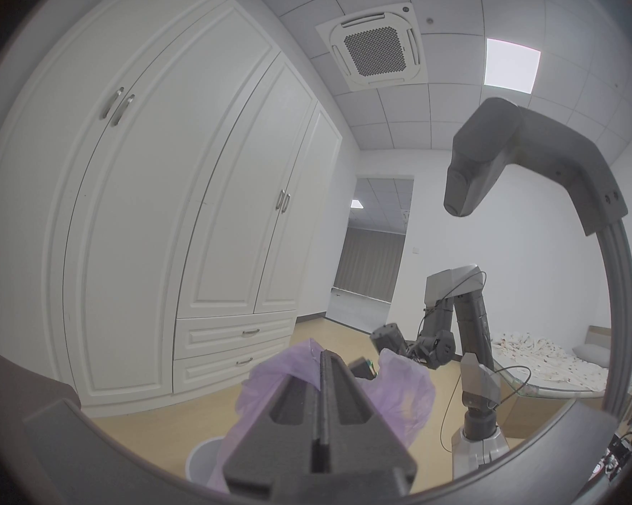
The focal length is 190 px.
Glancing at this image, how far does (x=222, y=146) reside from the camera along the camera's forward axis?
2.014 feet

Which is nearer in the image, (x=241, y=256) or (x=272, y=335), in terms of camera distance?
(x=241, y=256)

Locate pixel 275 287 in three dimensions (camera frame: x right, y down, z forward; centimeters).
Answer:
(-22.8, 19.9, 103.2)

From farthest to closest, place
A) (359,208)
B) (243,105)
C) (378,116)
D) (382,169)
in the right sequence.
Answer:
(359,208) > (382,169) > (378,116) > (243,105)

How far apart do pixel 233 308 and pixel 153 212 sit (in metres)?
0.527

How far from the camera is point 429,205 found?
7.581ft

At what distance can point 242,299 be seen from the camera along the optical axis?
84.1 centimetres

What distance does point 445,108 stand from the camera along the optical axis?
1591mm

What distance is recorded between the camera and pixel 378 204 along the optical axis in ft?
15.438

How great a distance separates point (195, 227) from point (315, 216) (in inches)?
30.80

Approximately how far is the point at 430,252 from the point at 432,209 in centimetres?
61.1

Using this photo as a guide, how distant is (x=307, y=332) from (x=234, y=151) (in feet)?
6.320

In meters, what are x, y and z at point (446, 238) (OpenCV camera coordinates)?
(1.716, -0.191, 2.124)

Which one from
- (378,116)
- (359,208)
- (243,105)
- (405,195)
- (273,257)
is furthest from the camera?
(359,208)

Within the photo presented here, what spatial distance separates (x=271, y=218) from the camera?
35.83 inches

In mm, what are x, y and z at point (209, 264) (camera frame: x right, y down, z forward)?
(-420, 45, 672)

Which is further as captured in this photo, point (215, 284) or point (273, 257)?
point (273, 257)

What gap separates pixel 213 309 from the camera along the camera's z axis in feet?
2.339

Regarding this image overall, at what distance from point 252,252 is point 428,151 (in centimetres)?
302.1

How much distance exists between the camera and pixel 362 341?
6.981 feet

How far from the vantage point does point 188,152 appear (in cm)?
51.5

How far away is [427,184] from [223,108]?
8.880ft

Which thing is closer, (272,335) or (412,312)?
(272,335)
